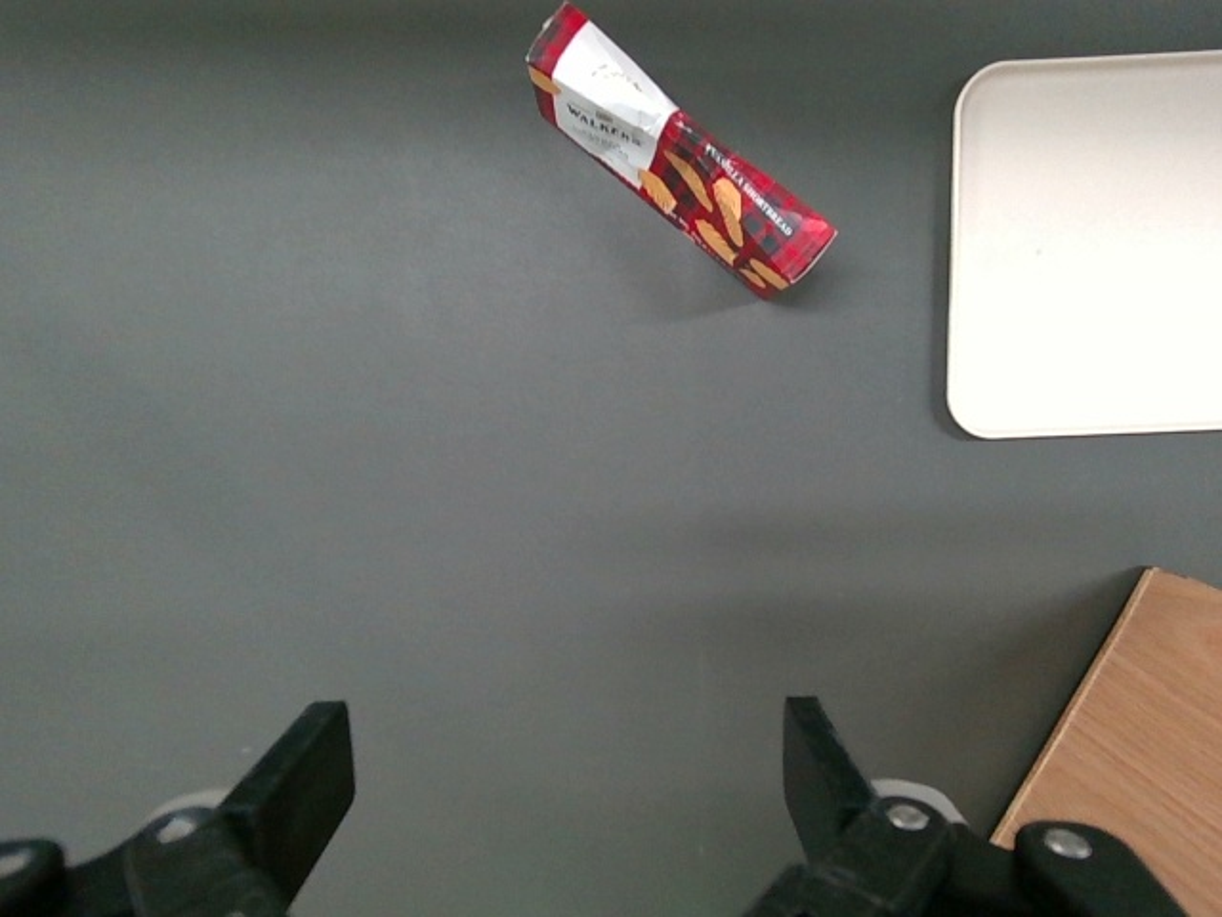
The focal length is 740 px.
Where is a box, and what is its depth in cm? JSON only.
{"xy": [678, 151], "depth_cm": 45.1}
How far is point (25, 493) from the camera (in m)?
0.58
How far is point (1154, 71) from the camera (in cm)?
52.4
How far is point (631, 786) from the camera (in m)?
0.61
